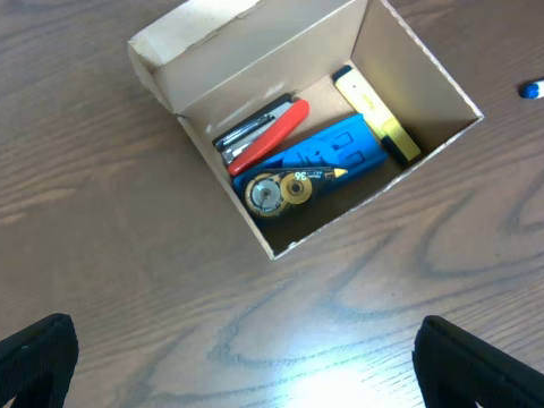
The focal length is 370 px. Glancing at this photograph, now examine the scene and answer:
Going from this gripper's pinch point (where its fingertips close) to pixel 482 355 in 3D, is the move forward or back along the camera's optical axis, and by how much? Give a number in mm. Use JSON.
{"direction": "back", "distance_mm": 20}

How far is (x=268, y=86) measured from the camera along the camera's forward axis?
1.113 feet

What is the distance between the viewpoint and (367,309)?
0.36m

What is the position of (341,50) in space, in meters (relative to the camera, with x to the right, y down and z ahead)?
(0.066, -0.148, 0.361)

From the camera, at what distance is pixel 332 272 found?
14.31 inches

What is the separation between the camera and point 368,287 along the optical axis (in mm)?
361

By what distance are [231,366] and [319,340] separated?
0.285 ft

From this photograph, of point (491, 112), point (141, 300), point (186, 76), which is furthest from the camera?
point (491, 112)

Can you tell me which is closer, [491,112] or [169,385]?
[169,385]

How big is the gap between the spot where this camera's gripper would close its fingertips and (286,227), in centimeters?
27.6

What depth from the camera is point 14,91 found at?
398 mm

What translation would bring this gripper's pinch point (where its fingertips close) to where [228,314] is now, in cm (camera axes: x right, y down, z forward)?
(-3.4, 7.4, 26.3)

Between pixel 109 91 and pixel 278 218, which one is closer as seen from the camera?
pixel 278 218

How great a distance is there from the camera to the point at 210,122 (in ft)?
1.10

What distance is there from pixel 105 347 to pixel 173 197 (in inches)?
6.46

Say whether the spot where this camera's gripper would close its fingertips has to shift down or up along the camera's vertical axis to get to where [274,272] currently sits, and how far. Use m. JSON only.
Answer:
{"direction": "down", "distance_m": 0.034}

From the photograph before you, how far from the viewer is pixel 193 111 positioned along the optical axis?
0.30 metres

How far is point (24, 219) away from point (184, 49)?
0.823 feet

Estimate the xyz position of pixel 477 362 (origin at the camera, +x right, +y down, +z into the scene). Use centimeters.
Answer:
(4.0, 3.1, 7.4)

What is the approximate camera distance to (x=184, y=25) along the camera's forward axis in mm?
375

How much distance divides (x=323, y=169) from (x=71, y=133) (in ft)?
0.91

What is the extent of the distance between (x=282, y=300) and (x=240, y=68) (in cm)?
21.6

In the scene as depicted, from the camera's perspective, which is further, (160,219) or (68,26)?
(68,26)

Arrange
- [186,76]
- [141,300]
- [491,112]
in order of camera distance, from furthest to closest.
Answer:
[491,112] → [141,300] → [186,76]

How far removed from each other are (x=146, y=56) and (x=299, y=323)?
12.36 inches

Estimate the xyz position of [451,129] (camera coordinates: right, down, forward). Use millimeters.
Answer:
(146, -61, 312)

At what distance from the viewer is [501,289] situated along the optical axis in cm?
36.0
